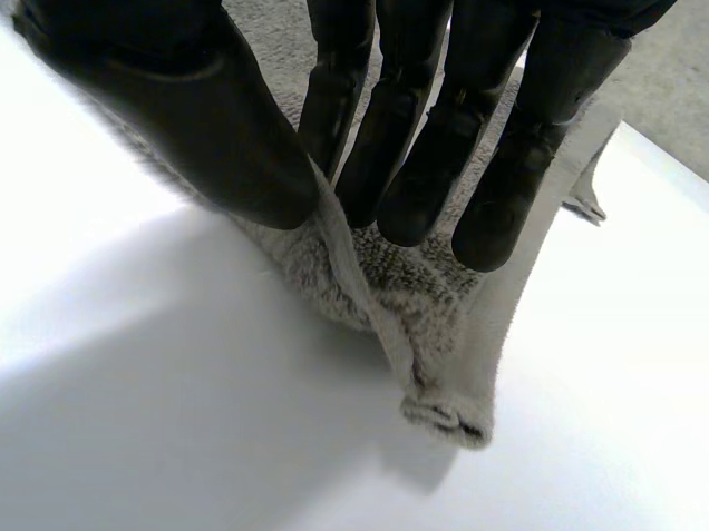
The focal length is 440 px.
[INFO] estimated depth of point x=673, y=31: 51.7 centimetres
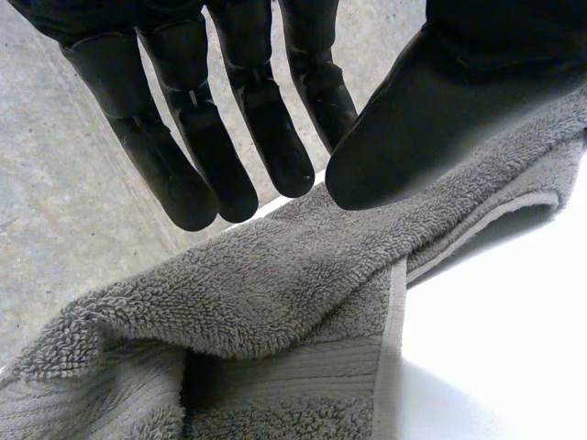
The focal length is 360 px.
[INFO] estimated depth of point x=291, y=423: 13.1 centimetres
